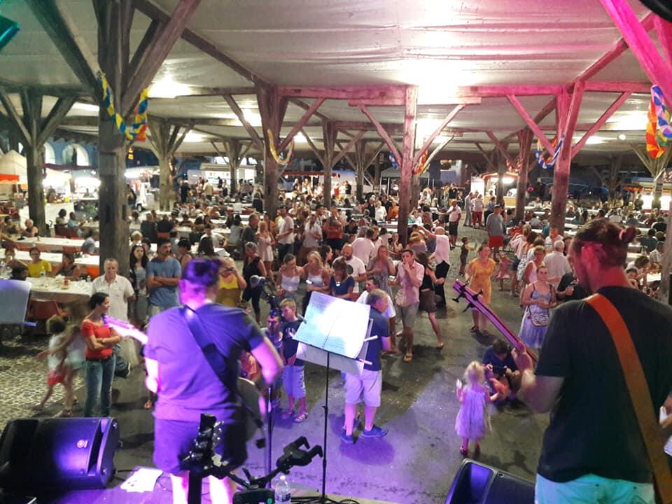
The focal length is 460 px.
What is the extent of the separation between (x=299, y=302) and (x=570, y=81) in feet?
21.5

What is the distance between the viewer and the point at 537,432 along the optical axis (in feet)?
14.0

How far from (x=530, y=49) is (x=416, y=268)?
11.9 feet

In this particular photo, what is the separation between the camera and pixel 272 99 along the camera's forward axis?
32.5 ft

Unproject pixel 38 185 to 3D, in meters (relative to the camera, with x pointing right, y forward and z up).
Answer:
(-7.35, 11.30, 1.65)

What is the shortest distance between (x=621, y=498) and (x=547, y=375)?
19.2 inches

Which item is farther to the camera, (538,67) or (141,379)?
(538,67)

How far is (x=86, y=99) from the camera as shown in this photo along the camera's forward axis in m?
11.8

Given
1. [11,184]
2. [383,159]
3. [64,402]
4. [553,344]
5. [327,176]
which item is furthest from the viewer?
[383,159]

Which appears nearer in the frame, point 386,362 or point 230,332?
point 230,332

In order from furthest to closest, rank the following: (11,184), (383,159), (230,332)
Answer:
(383,159) > (11,184) > (230,332)

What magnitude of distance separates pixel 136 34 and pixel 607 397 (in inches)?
277

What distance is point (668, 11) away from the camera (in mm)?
1823

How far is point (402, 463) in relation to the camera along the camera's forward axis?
3725 mm

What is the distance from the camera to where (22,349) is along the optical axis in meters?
5.86

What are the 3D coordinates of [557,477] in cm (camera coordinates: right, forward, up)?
(76, 157, -77)

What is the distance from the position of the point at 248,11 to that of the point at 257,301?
3806 millimetres

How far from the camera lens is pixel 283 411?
4.47 m

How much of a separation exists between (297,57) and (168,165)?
37.1 ft

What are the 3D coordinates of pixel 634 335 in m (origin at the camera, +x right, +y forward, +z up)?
(0.98, 1.51, -0.28)

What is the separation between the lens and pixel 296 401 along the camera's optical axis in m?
4.64

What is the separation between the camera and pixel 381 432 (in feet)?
13.5

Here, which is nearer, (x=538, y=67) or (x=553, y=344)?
(x=553, y=344)
